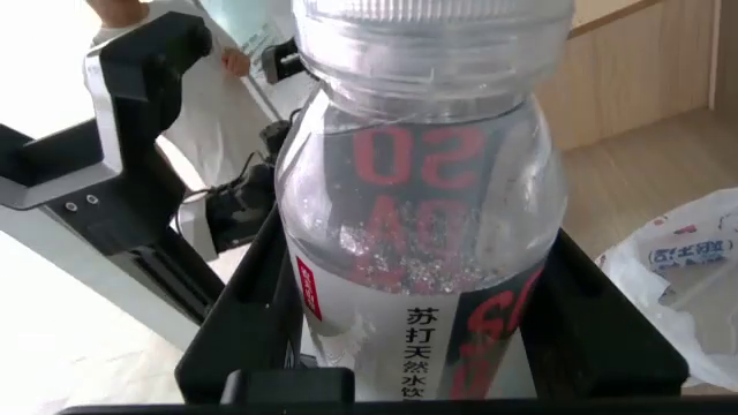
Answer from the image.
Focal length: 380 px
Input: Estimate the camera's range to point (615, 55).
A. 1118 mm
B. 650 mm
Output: B
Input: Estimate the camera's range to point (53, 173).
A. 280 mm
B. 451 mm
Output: A
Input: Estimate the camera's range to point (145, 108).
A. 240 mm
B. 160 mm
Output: A
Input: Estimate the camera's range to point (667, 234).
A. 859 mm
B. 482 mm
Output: B
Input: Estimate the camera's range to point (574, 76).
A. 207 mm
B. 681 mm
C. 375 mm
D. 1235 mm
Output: B
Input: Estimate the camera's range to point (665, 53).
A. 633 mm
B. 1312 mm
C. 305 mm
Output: A
